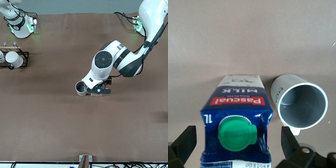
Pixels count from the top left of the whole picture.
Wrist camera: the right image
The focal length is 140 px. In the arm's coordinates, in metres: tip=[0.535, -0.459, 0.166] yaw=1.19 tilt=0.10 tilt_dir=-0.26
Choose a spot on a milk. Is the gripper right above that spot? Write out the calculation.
Milk: at (237, 100)
Where the gripper would land: (238, 134)
Offset right in the image ≈ 0.001 m
Offset up in the image ≈ 0.039 m
Image right, in the arm's axes = (cos(yaw), sin(yaw)) = (cos(1.19), sin(1.19)) = (0.372, 0.928)
Image up, in the arm's axes = (-sin(yaw), cos(yaw)) = (-0.928, 0.372)
Move = offset right · image right + offset up · image up = 0.001 · (0.372, 0.928) + 0.039 · (-0.928, 0.372) = (-0.036, 0.015) m
Target = tip + move = (0.535, -0.459) + (-0.036, 0.015) = (0.499, -0.444) m
Distance to move = √((-0.036)² + 0.015²) = 0.039 m
Lined up (within 0.02 m)? 0.039 ≥ 0.02, so no
